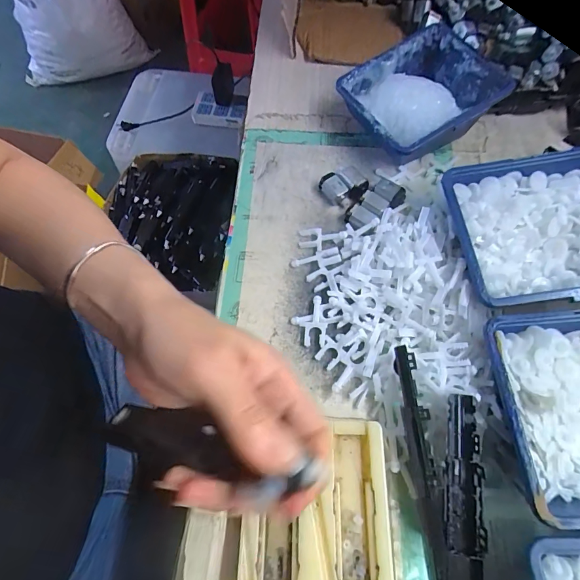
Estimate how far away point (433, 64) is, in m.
0.328
